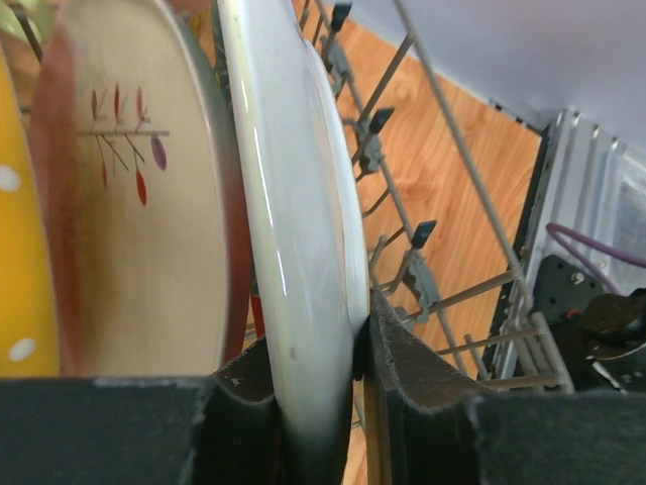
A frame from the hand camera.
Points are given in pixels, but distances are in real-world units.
The segment joining the spot at pixel (191, 353) and the spot at pixel (91, 411) has a length of thirteen centimetres.
The direct distance between the spot at pixel (104, 245) and the spot at pixel (106, 206) works out to two centimetres.
When the spot at pixel (91, 411) and the spot at pixel (356, 116) are compared by camera distance, the farther is the spot at pixel (356, 116).
Of the two, the spot at pixel (191, 353) and the spot at pixel (106, 206), the farther is the spot at pixel (106, 206).
